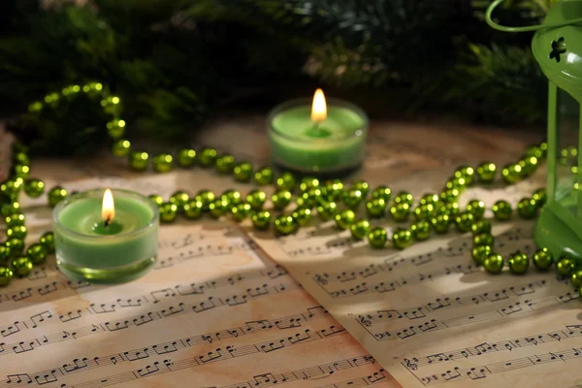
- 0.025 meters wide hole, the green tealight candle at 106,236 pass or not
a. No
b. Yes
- a. No
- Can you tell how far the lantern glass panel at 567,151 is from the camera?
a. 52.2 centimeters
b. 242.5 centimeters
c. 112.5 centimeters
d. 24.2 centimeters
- a. 52.2 centimeters
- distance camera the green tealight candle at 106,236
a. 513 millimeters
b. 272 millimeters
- a. 513 millimeters
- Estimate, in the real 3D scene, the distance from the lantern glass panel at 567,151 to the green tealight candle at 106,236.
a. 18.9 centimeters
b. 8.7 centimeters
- a. 18.9 centimeters
